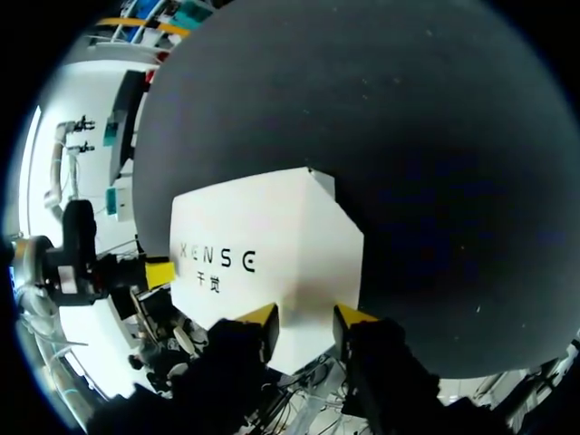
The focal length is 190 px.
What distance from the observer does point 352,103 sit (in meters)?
0.13

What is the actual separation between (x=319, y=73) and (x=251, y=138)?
97mm

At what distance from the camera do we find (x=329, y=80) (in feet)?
0.42

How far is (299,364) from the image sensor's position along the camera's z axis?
0.388ft

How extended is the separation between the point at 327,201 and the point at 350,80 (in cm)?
11.5

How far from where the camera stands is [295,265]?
110mm

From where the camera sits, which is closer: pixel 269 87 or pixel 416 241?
pixel 416 241

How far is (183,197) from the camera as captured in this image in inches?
7.28

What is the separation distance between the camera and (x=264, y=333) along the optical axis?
0.255 ft

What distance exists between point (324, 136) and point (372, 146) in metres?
0.04

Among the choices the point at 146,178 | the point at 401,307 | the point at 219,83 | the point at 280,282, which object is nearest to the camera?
the point at 280,282

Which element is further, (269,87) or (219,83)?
(219,83)

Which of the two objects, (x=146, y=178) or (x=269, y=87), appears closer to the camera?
(x=269, y=87)

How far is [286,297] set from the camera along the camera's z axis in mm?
111

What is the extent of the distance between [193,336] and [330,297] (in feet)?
8.94

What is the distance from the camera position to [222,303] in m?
0.14

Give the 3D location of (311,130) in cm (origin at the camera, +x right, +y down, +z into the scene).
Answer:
(0.7, -8.9, 14.7)

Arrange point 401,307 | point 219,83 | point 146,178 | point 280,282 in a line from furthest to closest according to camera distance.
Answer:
1. point 146,178
2. point 219,83
3. point 401,307
4. point 280,282

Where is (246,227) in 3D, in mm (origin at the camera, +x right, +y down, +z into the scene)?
(-40, -3, 130)

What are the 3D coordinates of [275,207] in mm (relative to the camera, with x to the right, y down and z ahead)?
(-18, -17, 121)

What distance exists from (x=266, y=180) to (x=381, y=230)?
0.09 m

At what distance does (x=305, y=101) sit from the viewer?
0.14 meters

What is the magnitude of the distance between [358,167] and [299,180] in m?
0.05
